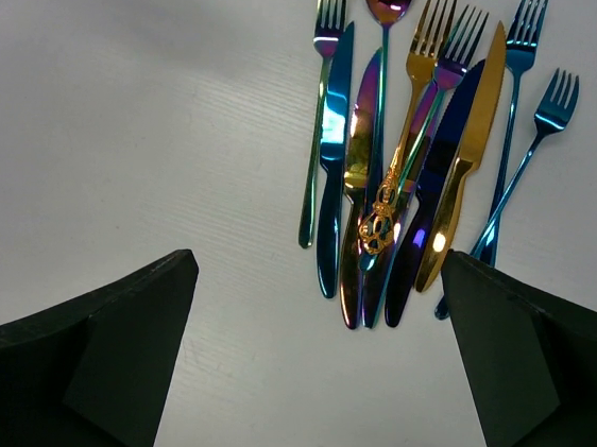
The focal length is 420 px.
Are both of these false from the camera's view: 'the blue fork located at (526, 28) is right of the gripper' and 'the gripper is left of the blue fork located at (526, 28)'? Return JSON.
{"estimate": "no"}
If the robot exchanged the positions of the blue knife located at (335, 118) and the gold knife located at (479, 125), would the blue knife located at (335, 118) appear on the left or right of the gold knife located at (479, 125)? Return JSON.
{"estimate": "right"}
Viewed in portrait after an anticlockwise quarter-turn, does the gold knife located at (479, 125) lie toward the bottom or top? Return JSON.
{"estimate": "top"}
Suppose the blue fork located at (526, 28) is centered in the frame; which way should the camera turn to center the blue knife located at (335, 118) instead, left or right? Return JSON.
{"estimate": "left"}
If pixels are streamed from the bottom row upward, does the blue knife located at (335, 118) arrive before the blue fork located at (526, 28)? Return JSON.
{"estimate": "yes"}
